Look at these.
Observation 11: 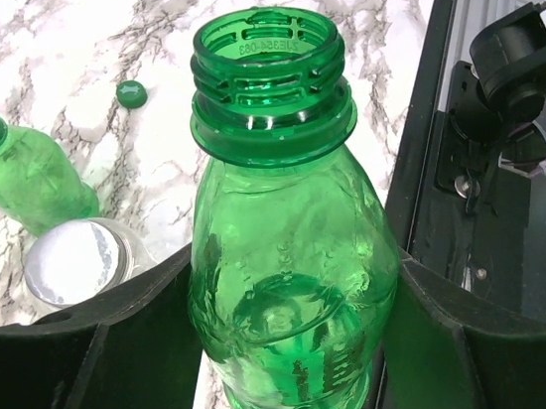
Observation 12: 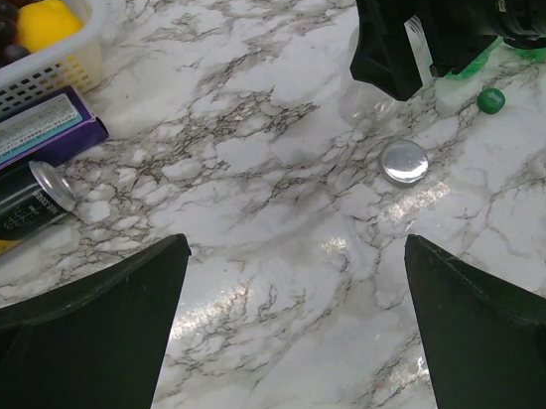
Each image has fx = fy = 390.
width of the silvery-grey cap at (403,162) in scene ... 2.1 in.
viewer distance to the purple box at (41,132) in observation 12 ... 14.2 in.
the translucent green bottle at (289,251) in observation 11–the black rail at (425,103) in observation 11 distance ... 17.7 in.
